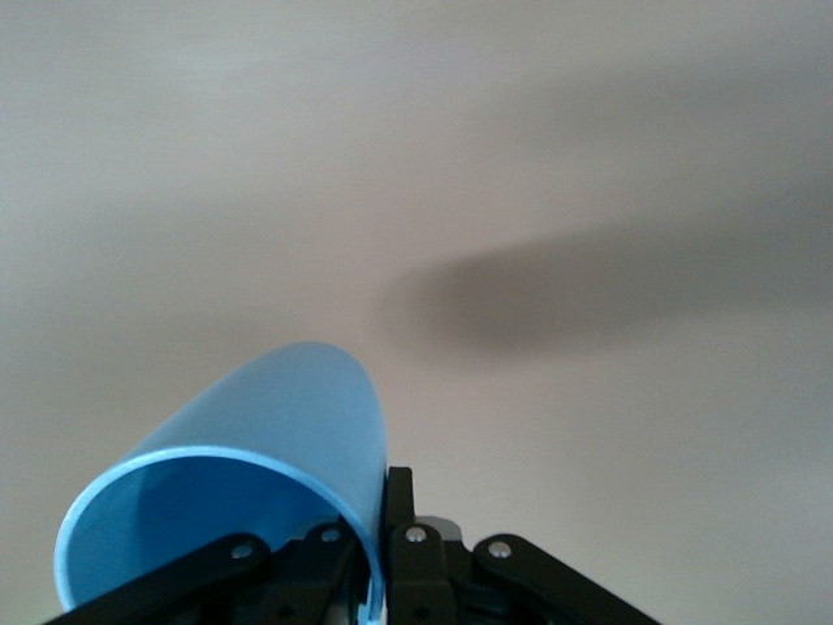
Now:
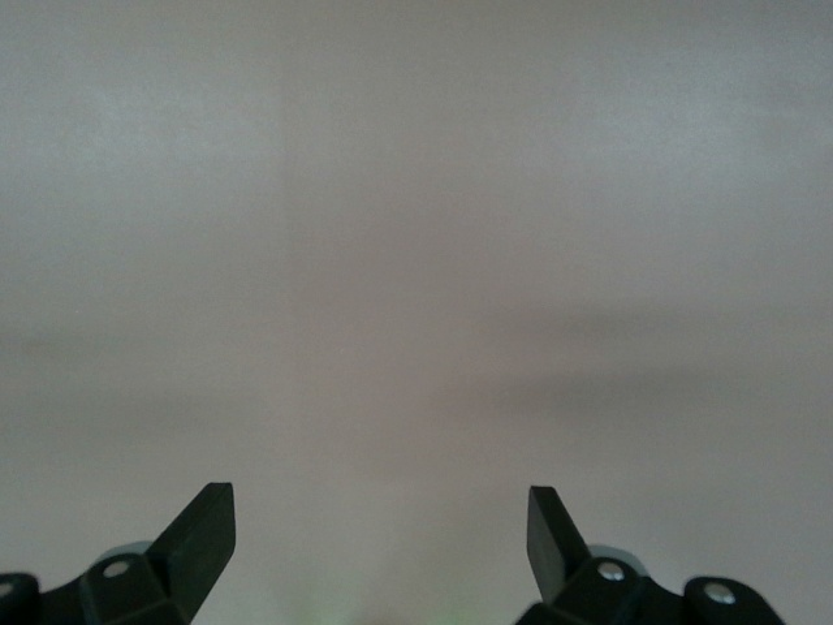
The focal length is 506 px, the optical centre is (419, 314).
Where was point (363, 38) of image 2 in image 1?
out of view
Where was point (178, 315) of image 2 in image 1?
[398, 387]
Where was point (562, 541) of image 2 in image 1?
on the gripper
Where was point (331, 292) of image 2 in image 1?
[647, 316]
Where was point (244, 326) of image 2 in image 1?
[501, 387]
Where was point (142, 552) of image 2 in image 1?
on the gripper
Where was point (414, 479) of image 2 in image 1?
[784, 556]
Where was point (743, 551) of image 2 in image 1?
out of view
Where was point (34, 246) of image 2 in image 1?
[176, 326]
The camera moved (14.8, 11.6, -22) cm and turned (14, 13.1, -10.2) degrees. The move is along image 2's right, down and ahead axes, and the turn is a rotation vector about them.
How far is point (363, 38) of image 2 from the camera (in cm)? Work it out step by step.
Match in image 1: out of view, so can't triangulate
Estimated depth ≈ 47.5 cm
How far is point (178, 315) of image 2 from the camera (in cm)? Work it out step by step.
Match in image 1: (398, 387)
Lens distortion: small
Without the rotation = (398, 387) rotated by (-14, -13.1, 10.2) degrees = (247, 510)
Disparity in y = 510 − 315 = 195 px
Pixels from centre = 510 − 314 = 196 px
Depth = (focal length × move down − pixels from centre × move ahead) / disparity = (506 × 11.6 − 196 × (-22)) / 195 = (5869.6 − (-4312)) / 195 = 10181.6 / 195 = 52.2 cm
